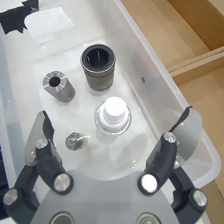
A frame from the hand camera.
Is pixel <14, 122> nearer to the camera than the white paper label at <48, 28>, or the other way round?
Pretty sure it's pixel <14, 122>.
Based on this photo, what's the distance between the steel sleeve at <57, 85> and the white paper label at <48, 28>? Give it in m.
approx 0.111m
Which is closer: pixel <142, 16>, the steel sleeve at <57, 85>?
Looks like the steel sleeve at <57, 85>.
